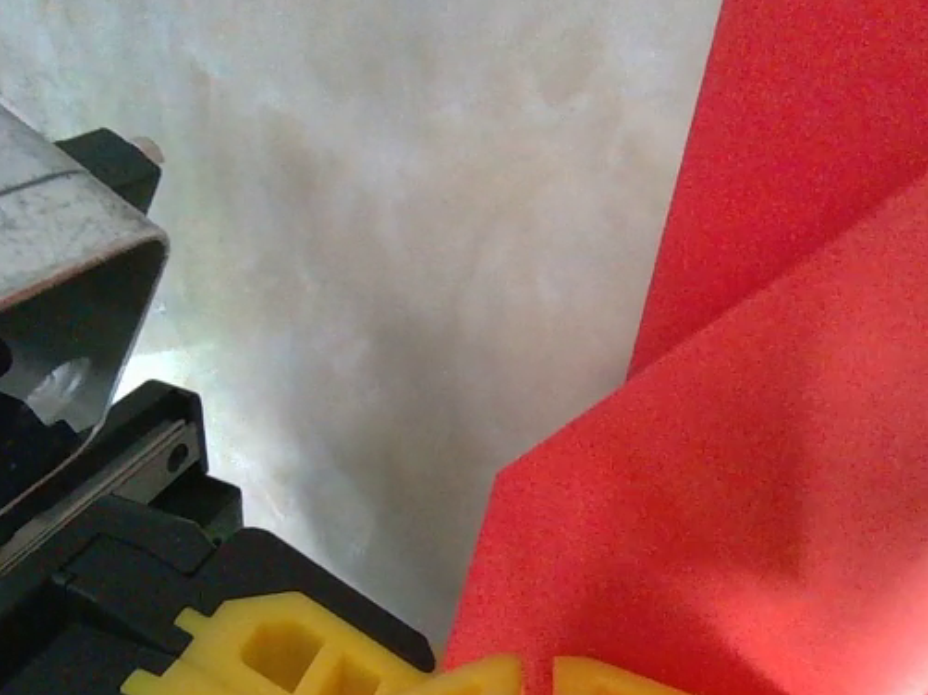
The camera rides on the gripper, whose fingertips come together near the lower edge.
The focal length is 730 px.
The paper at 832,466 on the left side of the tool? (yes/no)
No.
